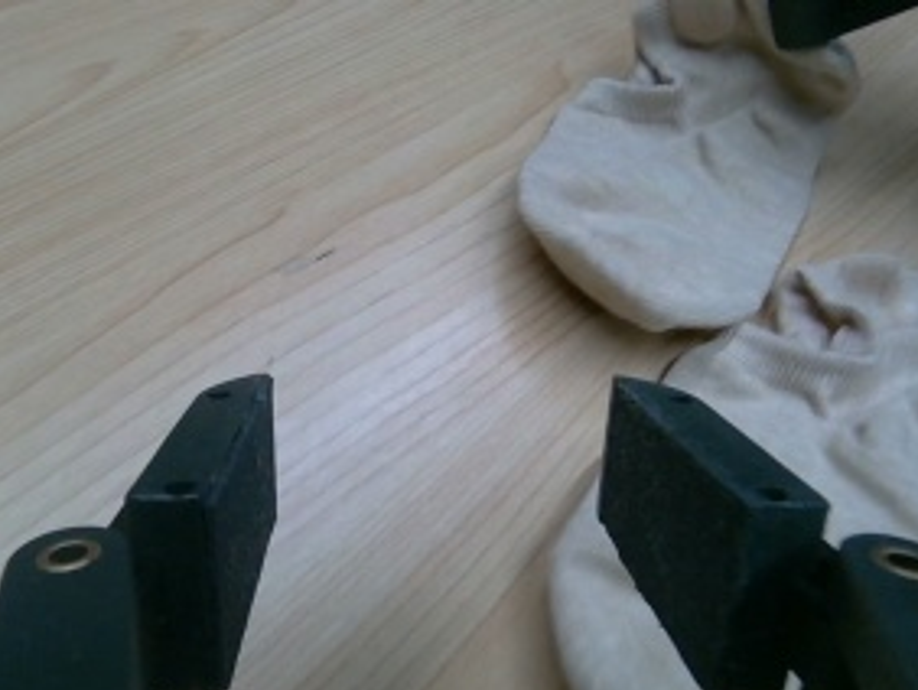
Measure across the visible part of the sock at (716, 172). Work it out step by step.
Physical size ≈ 8.3 cm
Edge pixels: (580, 94), (798, 220)
Size in the image = √((798 − 580)² + (220 − 94)²) = 252 px
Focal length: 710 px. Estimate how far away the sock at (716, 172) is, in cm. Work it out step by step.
Distance from the camera = focal length × physical size ÷ size in the image = 710 × 8.3 ÷ 252 = 23.4 cm
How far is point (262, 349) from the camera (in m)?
0.18
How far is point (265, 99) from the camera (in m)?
0.24
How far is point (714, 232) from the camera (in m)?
0.22
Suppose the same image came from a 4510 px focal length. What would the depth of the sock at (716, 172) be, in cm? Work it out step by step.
Distance from the camera = focal length × physical size ÷ size in the image = 4510 × 8.3 ÷ 252 = 148.5 cm
